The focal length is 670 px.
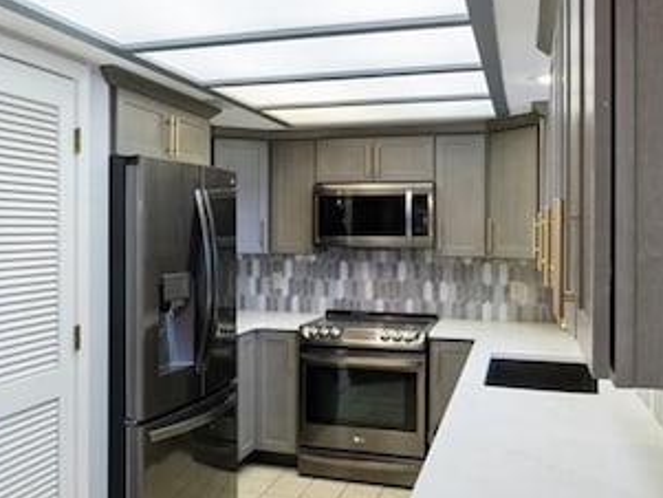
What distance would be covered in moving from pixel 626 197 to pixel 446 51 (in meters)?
1.72

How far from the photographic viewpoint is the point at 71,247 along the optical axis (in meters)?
2.49

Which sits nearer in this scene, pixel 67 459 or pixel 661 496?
pixel 661 496

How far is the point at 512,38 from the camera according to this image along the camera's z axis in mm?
2300

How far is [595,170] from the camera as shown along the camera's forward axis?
750mm

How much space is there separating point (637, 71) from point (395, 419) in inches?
135

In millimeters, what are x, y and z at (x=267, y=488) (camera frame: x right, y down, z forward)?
(-381, 1404, 3911)

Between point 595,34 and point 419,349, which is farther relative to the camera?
point 419,349

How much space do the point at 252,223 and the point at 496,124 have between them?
167cm

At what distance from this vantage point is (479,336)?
3900mm

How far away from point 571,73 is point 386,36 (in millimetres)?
1103

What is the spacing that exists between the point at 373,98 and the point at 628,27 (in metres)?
2.45

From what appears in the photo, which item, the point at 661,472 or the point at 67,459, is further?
the point at 67,459

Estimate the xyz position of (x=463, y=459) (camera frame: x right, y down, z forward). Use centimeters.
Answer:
(36, 57, 185)

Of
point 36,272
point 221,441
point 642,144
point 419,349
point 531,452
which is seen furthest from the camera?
point 419,349

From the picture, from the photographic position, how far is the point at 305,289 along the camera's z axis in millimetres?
4778

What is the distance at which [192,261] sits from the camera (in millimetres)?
2995

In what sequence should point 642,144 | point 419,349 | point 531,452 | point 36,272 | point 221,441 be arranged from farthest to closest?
1. point 419,349
2. point 221,441
3. point 36,272
4. point 531,452
5. point 642,144

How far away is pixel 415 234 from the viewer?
13.6ft

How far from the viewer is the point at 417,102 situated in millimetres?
3249

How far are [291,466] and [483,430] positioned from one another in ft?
7.80

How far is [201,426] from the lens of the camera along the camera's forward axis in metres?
3.09

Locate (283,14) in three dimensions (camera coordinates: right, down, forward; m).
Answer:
(-0.14, -0.68, 1.94)
